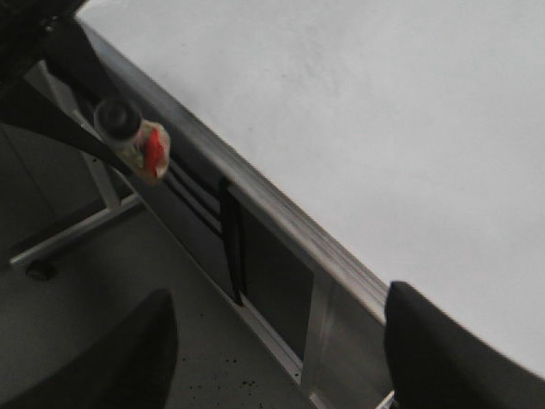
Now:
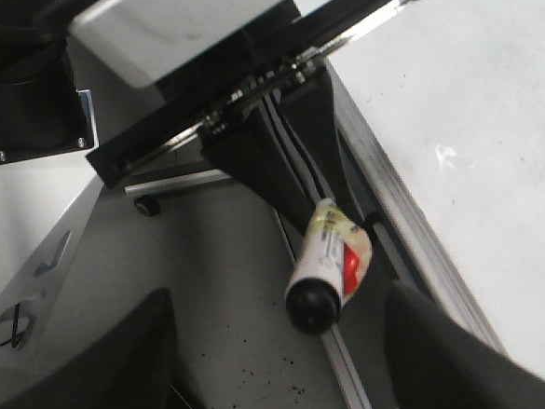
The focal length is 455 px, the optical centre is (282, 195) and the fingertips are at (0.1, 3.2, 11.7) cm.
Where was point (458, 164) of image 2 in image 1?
[244, 98]
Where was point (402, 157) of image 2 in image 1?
[205, 111]
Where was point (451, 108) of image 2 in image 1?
[226, 57]
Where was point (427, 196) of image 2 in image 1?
[231, 133]
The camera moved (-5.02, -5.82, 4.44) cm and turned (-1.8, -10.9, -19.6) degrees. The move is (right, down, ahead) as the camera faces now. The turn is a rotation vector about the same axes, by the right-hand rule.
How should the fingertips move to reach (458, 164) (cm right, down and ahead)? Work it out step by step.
Match in image 1: (244, 98)
Lens distortion: small
Corrected for the turn = (244, 98) rotated by (1.8, 10.9, 19.6) degrees = (367, 90)
Shift in x = 367 − 458 = -91 px
Pixels from centre = 367 − 282 = 85 px
Depth = (focal length × move right − pixels from centre × move ahead) / shift = (455 × (-5.02) − 85 × 4.44) / (-91) = (-2284.1 − 377.4) / (-91) = -2661.5 / (-91) = 29.2 cm
Right of the camera = (x − centre x) × depth / focal length = (458 − 282) × 29.2 / 455 = 11.3 cm
Down from the camera = (y − centre y) × depth / focal length = (164 − 195) × 29.2 / 455 = -2.0 cm
From the fingertips = (right, down, depth) − fingertips = (11.3, -2.0, 29.2) − (0.1, 3.2, 11.7) = (11.2, -5.2, 17.5) cm
Between the fingers? no
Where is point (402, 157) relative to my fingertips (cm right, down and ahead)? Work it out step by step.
Match in image 1: (205, 111)
Lens distortion: small
Corrected for the turn = (205, 111) rotated by (1.8, 10.9, 19.6) degrees = (325, 91)
Shift in x = 325 − 402 = -77 px
Pixels from centre = 325 − 282 = 43 px
Depth = (focal length × move right − pixels from centre × move ahead) / shift = (455 × (-5.02) − 43 × 4.44) / (-77) = (-2284.1 − 190.92) / (-77) = -2475.02 / (-77) = 32.1 cm
Right of the camera = (x − centre x) × depth / focal length = (402 − 282) × 32.1 / 455 = 8.5 cm
Down from the camera = (y − centre y) × depth / focal length = (157 − 195) × 32.1 / 455 = -2.7 cm
From the fingertips = (right, down, depth) − fingertips = (8.5, -2.7, 32.1) − (0.1, 3.2, 11.7) = (8.4, -5.9, 20.4) cm
Between the fingers? no
